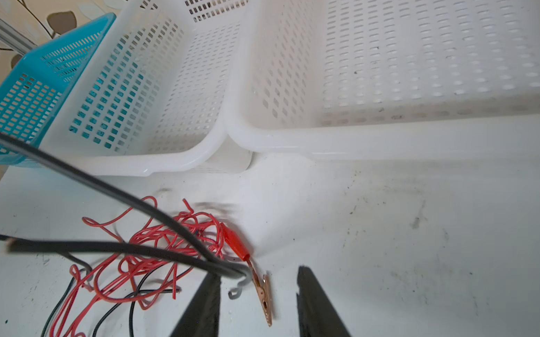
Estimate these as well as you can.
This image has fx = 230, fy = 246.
Q1. What's the depth of point x=284, y=51 in this frame?
A1. approximately 8.3 inches

Q2. Range to point x=368, y=272?
A2. approximately 7.4 inches

Q3. I'd like the distance from the camera to point x=421, y=283.
A3. approximately 6.8 inches

Q4. What's the range from the camera to point x=290, y=6?
A4. approximately 9.1 inches

